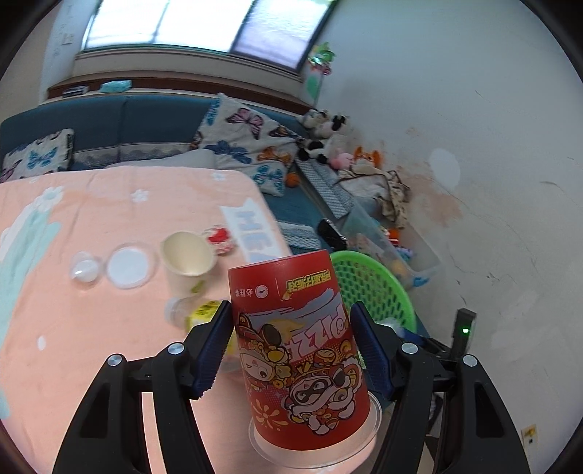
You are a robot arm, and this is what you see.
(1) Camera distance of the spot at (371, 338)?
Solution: around 86 mm
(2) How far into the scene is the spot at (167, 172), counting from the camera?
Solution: around 476 mm
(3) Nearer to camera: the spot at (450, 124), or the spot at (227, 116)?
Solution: the spot at (450, 124)
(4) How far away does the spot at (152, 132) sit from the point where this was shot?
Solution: around 917 mm
